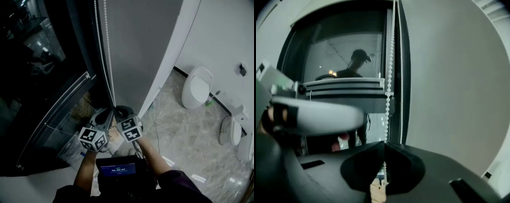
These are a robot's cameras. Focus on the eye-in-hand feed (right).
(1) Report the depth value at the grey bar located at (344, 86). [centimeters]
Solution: 23.4 centimeters
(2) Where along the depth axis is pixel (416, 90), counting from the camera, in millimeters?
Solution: 189 millimeters
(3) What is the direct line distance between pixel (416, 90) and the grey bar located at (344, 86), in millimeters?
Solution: 242 millimeters
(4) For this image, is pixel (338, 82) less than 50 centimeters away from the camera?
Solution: Yes
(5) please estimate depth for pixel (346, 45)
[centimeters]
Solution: 24.4 centimeters
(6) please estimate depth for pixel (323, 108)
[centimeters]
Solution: 4.8 centimeters
